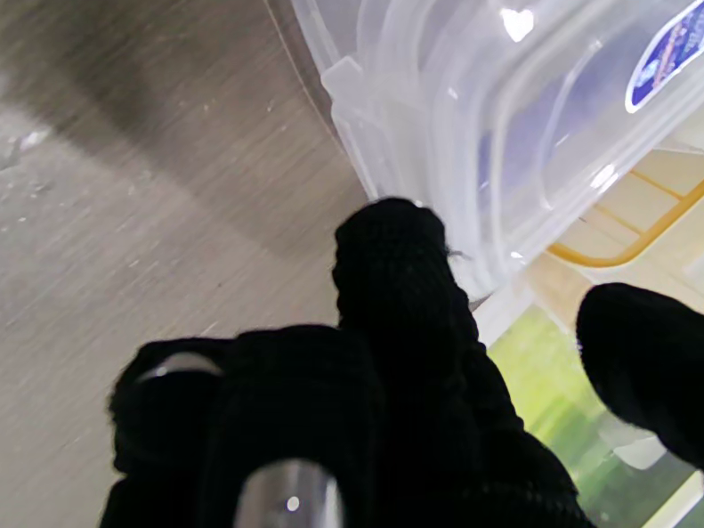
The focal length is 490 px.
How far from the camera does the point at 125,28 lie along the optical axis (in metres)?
0.12

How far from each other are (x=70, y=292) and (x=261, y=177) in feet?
0.25

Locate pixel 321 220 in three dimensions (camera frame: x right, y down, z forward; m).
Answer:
(-0.014, -0.021, 0.228)

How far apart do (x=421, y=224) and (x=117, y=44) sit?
0.10 meters

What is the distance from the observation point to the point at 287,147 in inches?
7.25

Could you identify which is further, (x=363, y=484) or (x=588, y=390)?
(x=588, y=390)

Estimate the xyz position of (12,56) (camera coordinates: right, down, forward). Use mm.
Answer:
(-78, -48, 113)

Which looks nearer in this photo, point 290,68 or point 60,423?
point 290,68

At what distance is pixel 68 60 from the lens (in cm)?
12.1

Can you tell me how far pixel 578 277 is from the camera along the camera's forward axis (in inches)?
16.69

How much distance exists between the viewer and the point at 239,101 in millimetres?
158

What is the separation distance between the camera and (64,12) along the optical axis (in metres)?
0.11

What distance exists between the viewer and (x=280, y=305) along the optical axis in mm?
255

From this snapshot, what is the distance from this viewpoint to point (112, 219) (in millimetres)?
159

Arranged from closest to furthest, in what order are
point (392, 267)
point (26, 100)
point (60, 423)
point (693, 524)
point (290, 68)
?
point (392, 267)
point (26, 100)
point (290, 68)
point (60, 423)
point (693, 524)

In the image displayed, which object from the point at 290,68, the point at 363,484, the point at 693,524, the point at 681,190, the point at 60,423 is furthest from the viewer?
the point at 681,190

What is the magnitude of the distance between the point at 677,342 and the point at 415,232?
44mm

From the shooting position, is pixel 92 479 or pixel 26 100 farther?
pixel 92 479

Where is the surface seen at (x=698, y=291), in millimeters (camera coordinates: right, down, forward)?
(275, 22, 371)

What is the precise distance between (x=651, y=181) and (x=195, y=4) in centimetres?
44.7

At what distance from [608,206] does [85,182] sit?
440 millimetres

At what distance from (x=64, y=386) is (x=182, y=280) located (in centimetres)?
6.0

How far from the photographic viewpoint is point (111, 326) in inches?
7.47
